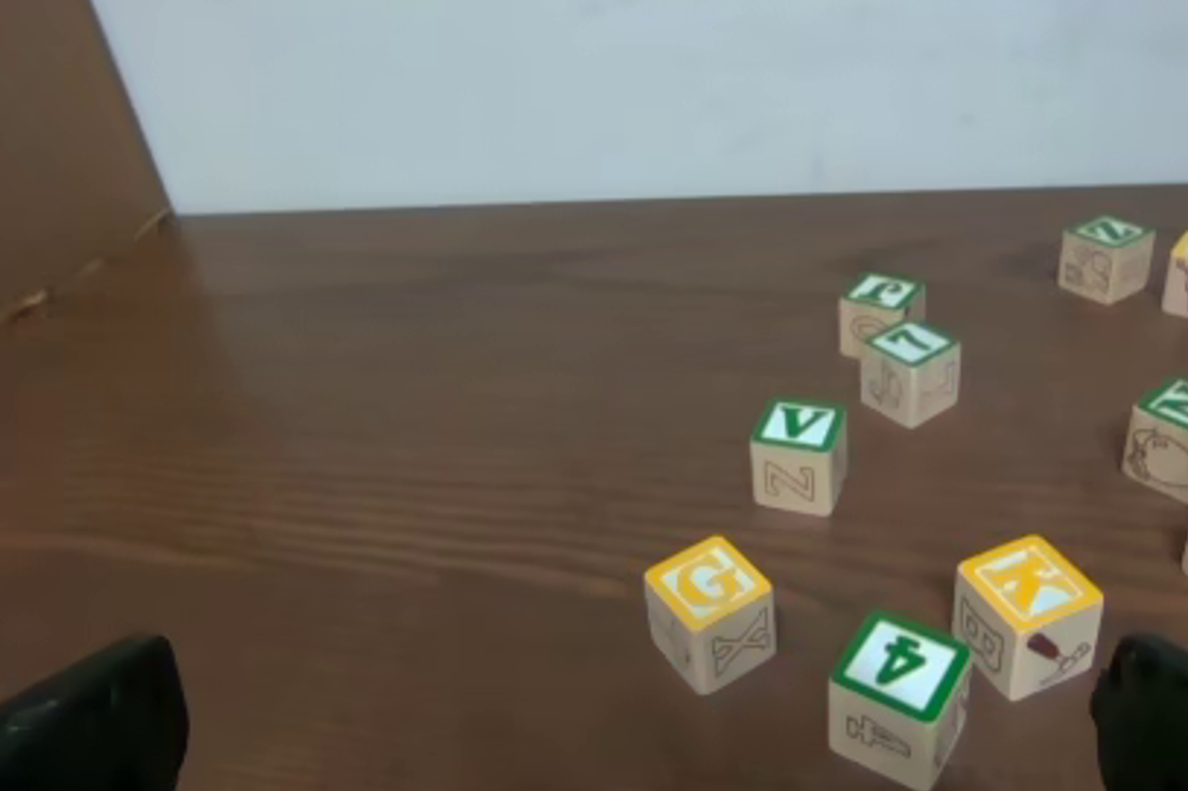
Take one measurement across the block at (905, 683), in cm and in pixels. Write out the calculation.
Real span: about 4.1 cm
Endpoints: (867, 765), (931, 630)
Span in the image = sqrt((931 - 867)^2 + (765 - 630)^2) = 149 px
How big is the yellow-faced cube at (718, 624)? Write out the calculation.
Real span: about 4.2 cm
Endpoints: (682, 552), (743, 675)
Span in the image = sqrt((743 - 682)^2 + (675 - 552)^2) = 137 px
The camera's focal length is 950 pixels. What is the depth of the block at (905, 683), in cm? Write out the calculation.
Distance from the camera = focal length * real span / span in the image = 950 * 4.1 / 149 = 26.1 cm
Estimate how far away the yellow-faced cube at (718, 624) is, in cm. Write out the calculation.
Distance from the camera = focal length * real span / span in the image = 950 * 4.2 / 137 = 29.1 cm
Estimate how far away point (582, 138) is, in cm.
62.6
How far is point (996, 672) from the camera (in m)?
0.28
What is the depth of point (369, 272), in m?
0.59
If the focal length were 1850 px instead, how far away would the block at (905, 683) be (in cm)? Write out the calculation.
Distance from the camera = focal length * real span / span in the image = 1850 * 4.1 / 149 = 50.9 cm
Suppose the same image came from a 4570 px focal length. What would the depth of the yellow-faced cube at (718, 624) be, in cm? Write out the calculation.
Distance from the camera = focal length * real span / span in the image = 4570 * 4.2 / 137 = 140.1 cm
